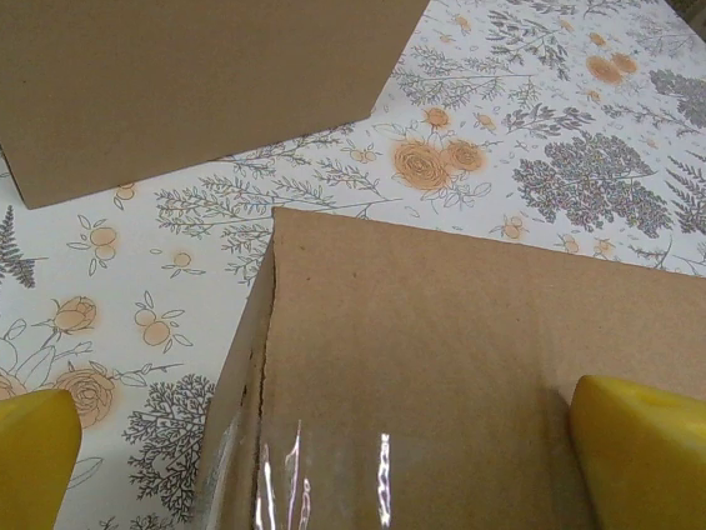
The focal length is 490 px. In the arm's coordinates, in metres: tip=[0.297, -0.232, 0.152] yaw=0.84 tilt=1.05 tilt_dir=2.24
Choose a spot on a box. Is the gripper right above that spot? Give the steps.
Box: pixel (183, 43)
Going straight down, the gripper lands at: (319, 409)
Error right in the picture ~ -0.044 m
Error up in the picture ~ 0.162 m
Picture right, in the arm's axes = (cos(yaw), sin(yaw)) = (cos(0.84), sin(0.84)) = (0.667, 0.745)
Picture up, in the arm's axes = (-sin(yaw), cos(yaw)) = (-0.745, 0.667)
Move = error right * picture right + error up * picture up = -0.044 * (0.667, 0.745) + 0.162 * (-0.745, 0.667) = (-0.150, 0.075) m
Goal = tip + move = (0.297, -0.232) + (-0.150, 0.075) = (0.147, -0.157) m
Distance to move = sqrt((-0.150)**2 + 0.075**2) = 0.168 m
Lined up (within 0.02 m)? 0.168 >= 0.02, so no
